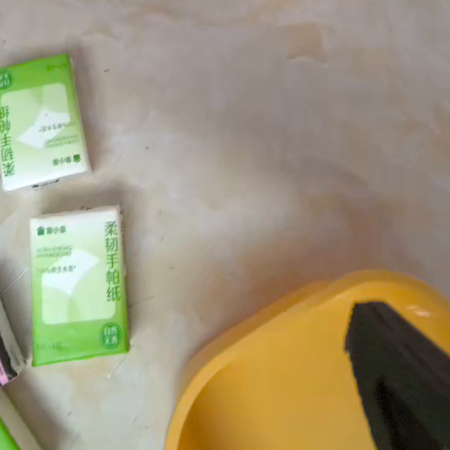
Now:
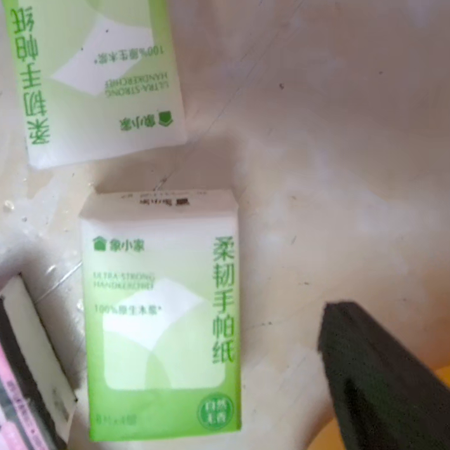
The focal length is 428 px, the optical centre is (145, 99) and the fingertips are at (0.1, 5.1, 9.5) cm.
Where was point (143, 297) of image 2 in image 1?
[65, 261]
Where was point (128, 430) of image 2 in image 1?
[57, 354]
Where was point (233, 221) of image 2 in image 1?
[115, 213]
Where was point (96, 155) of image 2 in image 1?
[40, 180]
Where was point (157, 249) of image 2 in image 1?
[73, 230]
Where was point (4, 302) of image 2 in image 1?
out of view
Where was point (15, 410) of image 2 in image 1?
out of view
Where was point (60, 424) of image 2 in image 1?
[14, 364]
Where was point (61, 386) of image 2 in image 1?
[16, 350]
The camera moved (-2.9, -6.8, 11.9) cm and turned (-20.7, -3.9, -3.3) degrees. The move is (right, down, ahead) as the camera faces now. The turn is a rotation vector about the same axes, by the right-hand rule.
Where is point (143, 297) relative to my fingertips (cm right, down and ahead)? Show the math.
Same point in image 1: (65, 261)
Lens distortion: small
Without the rotation = (65, 261) rotated by (20.7, 3.9, 3.3) degrees = (95, 95)
Disparity in y = 95 - 297 = -202 px
Pixels from centre = 95 - 99 = -4 px
Depth = (focal length * move down - pixels from centre * move ahead) / disparity = (428 * (-6.8) - (-4) * 11.9) / (-202) = (-2910.4 - (-47.6)) / (-202) = -2862.8 / (-202) = 14.2 cm
Right of the camera ~ -0.1 cm
Down from the camera ~ 6.1 cm
Offset = (right, down, depth) - fingertips = (-0.1, 6.1, 14.2) - (0.1, 5.1, 9.5) = (-0.2, 1.0, 4.7) cm
Would closing now pinch that exact spot? no
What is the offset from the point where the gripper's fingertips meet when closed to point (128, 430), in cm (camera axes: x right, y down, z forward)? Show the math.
Same point in image 1: (57, 354)
Lens distortion: small
Without the rotation = (57, 354) rotated by (20.7, 3.9, 3.3) degrees = (88, 170)
Disparity in y = 170 - 430 = -260 px
Pixels from centre = 170 - 99 = 71 px
Depth = (focal length * move down - pixels from centre * move ahead) / disparity = (428 * (-6.8) - 71 * 11.9) / (-260) = (-2910.4 - 844.9) / (-260) = -3755.3 / (-260) = 14.4 cm
Right of the camera ~ -0.6 cm
Down from the camera ~ 10.4 cm
Offset = (right, down, depth) - fingertips = (-0.6, 10.4, 14.4) - (0.1, 5.1, 9.5) = (-0.7, 5.3, 4.9) cm
Would closing now pinch that exact spot? no
